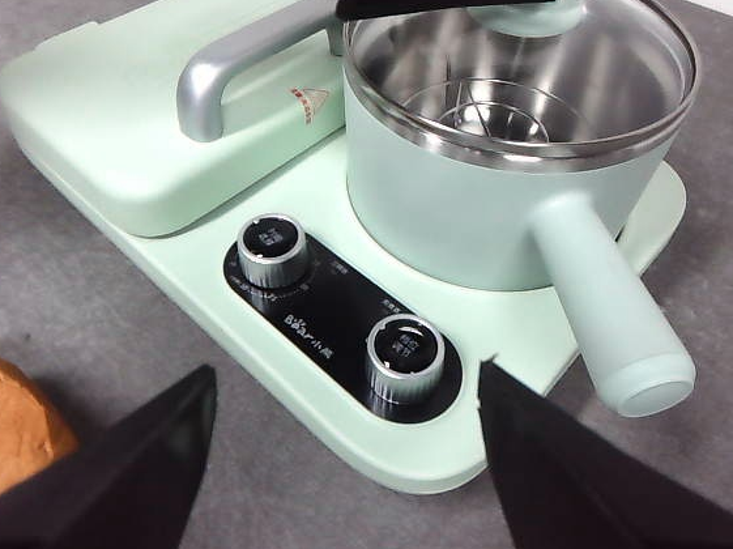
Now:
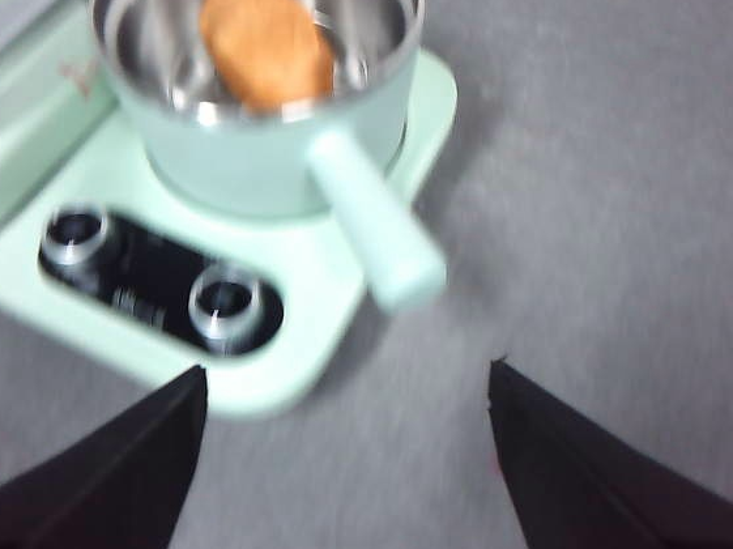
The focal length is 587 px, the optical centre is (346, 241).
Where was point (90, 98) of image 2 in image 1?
[310, 125]
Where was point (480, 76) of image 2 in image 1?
[697, 197]
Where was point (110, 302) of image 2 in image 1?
[281, 324]
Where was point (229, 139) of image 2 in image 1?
[463, 178]
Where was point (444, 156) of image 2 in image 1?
[649, 269]
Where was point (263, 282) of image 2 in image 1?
[447, 348]
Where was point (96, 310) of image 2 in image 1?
[267, 325]
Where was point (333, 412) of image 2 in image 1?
[482, 520]
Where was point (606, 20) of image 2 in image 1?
out of view
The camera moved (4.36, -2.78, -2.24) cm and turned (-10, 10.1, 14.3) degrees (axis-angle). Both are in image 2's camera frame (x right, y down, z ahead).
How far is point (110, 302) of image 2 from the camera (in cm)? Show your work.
Match in image 1: (281, 324)
Lens distortion: small
Without the rotation = (281, 324) rotated by (10, -10.1, -14.3) degrees = (186, 250)
Disparity in x = 186 − 110 = 76 px
Pixels from centre = 186 − 346 = -160 px
Depth = (focal length × move right − pixels from centre × move ahead) ÷ disparity = (587 × 4.36 − (-160) × (-2.24)) ÷ 76 = (2559.32 − 358.4) ÷ 76 = 2200.92 ÷ 76 = 29.0 cm
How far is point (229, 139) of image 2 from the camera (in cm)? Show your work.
Match in image 1: (463, 178)
Lens distortion: small
Without the rotation = (463, 178) rotated by (10, -10.1, -14.3) degrees = (329, 59)
Disparity in x = 329 − 229 = 100 px
Pixels from centre = 329 − 346 = -17 px
Depth = (focal length × move right − pixels from centre × move ahead) ÷ disparity = (587 × 4.36 − (-17) × (-2.24)) ÷ 100 = (2559.32 − 38.08) ÷ 100 = 2521.24 ÷ 100 = 25.2 cm
